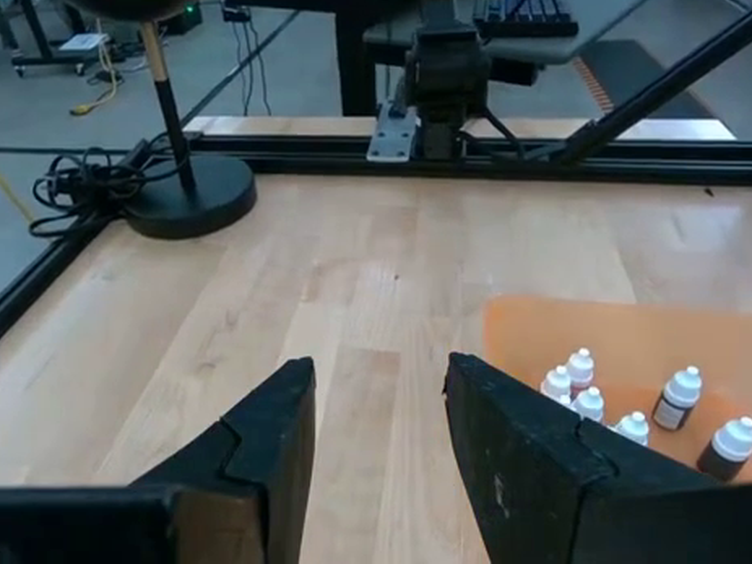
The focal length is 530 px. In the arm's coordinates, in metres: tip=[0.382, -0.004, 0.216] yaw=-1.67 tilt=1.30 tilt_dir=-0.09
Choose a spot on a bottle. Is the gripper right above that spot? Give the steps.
Bottle: pixel (682, 390)
Spot straight below the gripper: below the image
Gap right in the image ~ 0.198 m
Gap up in the image ~ 0.142 m
Image right, in the arm's axes = (cos(yaw), sin(yaw)) = (cos(-1.67), sin(-1.67)) = (-0.099, -0.995)
Image up, in the arm's axes = (-sin(yaw), cos(yaw)) = (0.995, -0.099)
Move = gap right * image right + gap up * image up = 0.198 * (-0.099, -0.995) + 0.142 * (0.995, -0.099) = (0.122, -0.211) m
New position = tip + move = (0.382, -0.004) + (0.122, -0.211) = (0.504, -0.215) m
Distance to move = sqrt(0.122**2 + (-0.211)**2) = 0.244 m
Lined up (within 0.02 m)? 0.244 >= 0.02, so no
